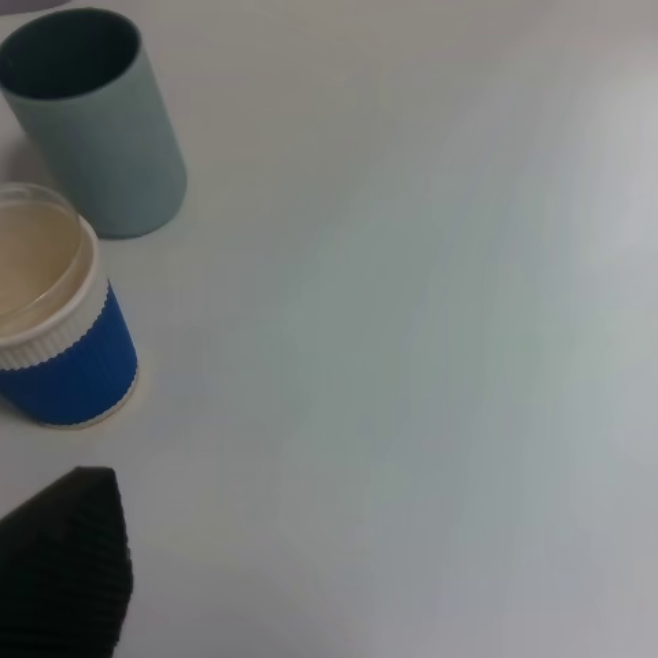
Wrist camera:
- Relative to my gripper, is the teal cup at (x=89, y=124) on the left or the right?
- left
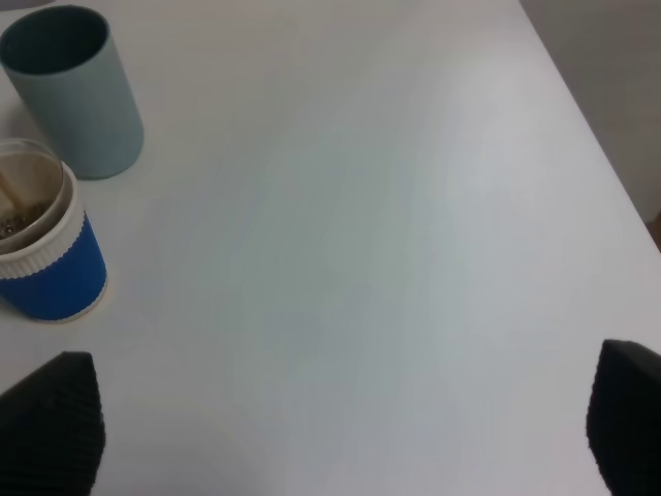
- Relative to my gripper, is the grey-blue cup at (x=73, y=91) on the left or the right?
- left
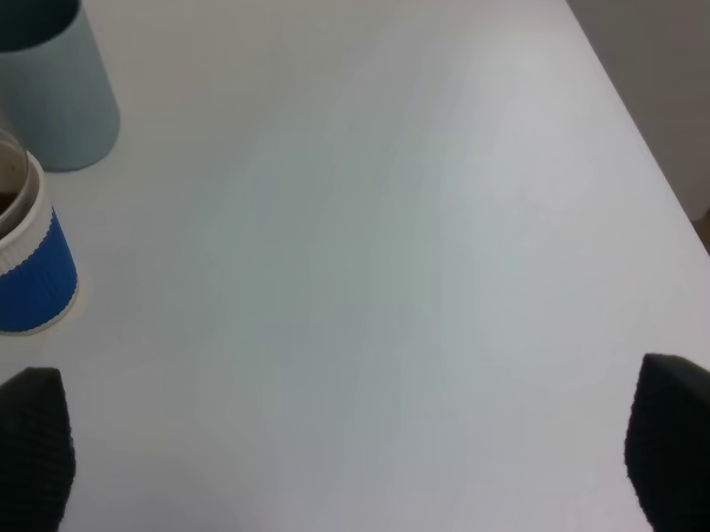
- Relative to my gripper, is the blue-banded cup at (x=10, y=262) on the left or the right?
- left
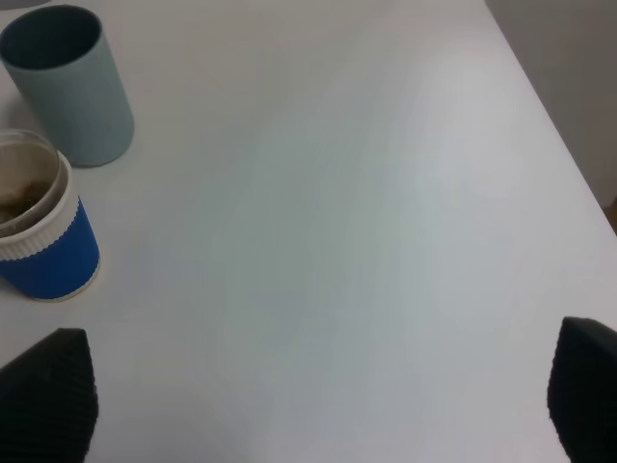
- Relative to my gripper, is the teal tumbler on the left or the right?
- left
